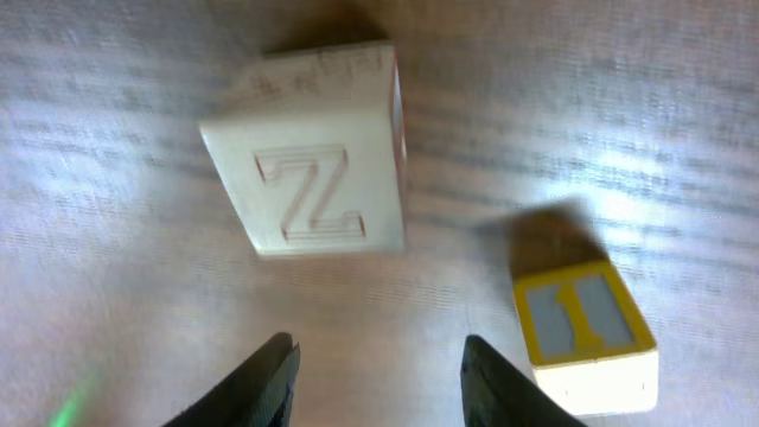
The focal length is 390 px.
Please find the distance between the tan cube seen at (304, 134) and the gripper's fingertips.

2.3 inches

How far ahead of the fingertips is the yellow-marked end block seen at (588, 338), measured along the gripper's pointing direction?

0.2 inches

Relative to my fingertips, how far to the side is the yellow-marked end block seen at (588, 338)?

2.2 inches to the right

